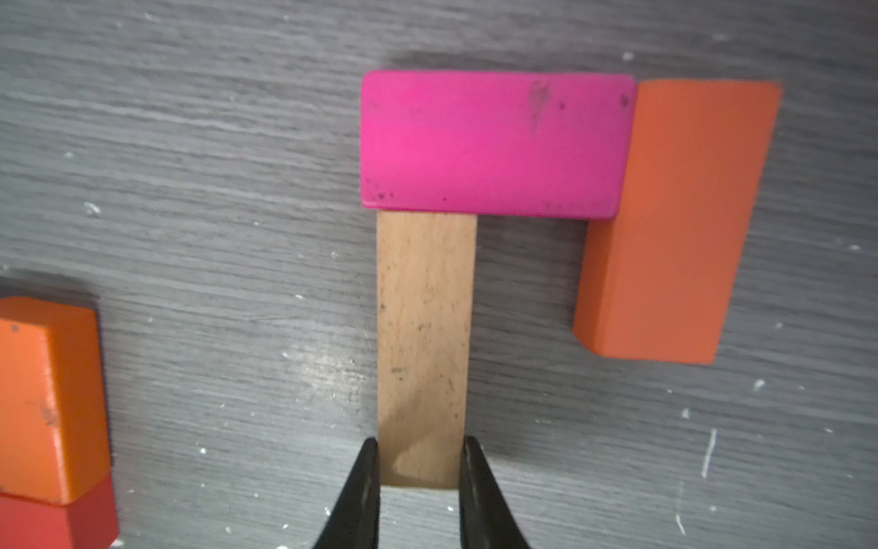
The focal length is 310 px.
A grasp on the tan block at (426, 332) requires a jaw opening of about 24 millimetres.
The true length of the tan block at (426, 332), not its pixel size, is 70 millimetres.
In camera coordinates, the tan block at (426, 332) has a depth of 79 millimetres.
The camera is separated from the magenta block at (495, 142) by 68 millimetres.
The depth of the table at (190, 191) is 90 millimetres.
